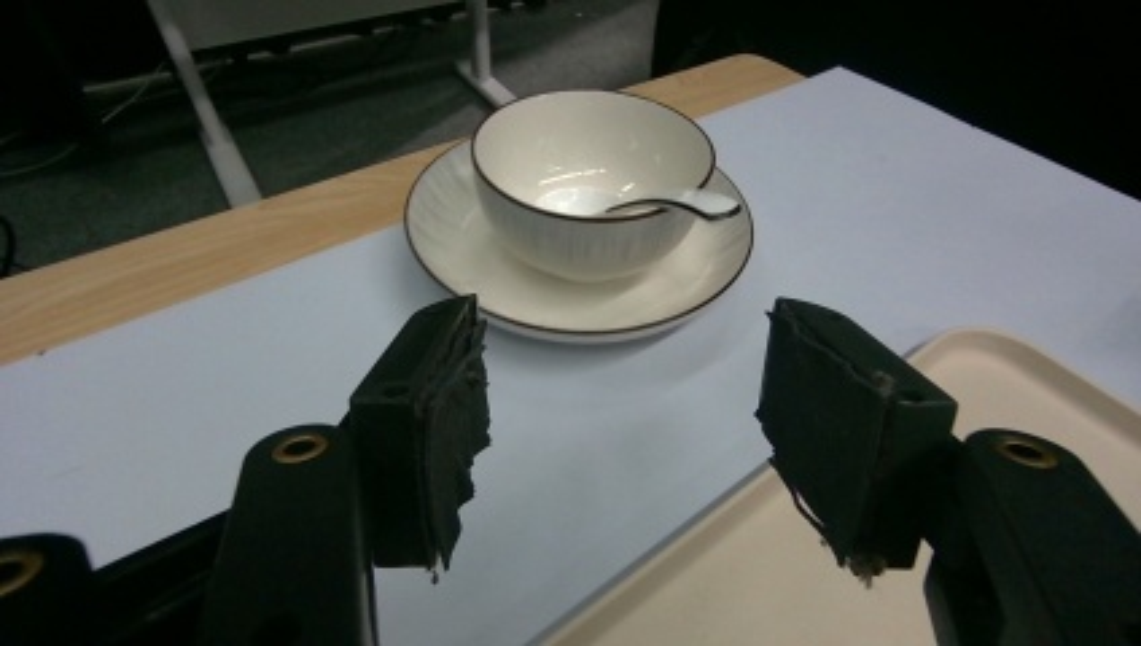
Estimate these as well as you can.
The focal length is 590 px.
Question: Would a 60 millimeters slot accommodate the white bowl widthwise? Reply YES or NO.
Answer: NO

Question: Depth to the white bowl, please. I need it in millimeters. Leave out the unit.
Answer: 320

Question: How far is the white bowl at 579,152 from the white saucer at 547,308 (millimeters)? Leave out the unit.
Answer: 94

